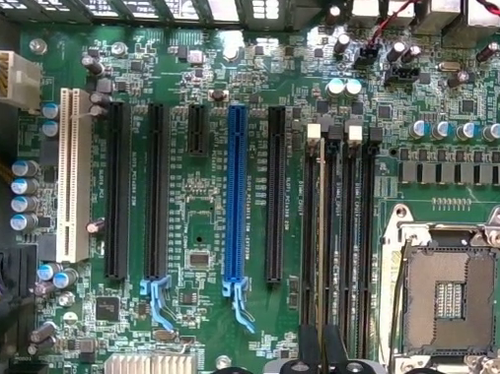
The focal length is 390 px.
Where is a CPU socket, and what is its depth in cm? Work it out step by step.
Location: (449, 295)
Edge pixels: (447, 364), (450, 223)
Span in the image = √((450 - 447)² + (364 - 223)²) = 141 px
Actual span ≈ 7.8 cm
Distance = focal length · actual span / span in the image = 390 · 7.8 / 141 = 21.6 cm
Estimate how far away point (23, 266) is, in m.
0.193
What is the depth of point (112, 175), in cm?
20.1
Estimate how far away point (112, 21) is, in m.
0.203
